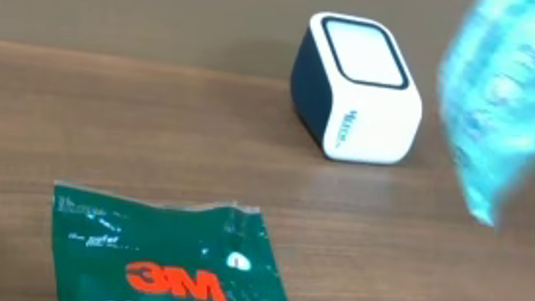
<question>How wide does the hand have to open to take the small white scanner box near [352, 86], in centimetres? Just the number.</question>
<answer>11.5</answer>
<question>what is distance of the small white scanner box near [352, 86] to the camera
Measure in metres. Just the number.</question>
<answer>0.525</answer>
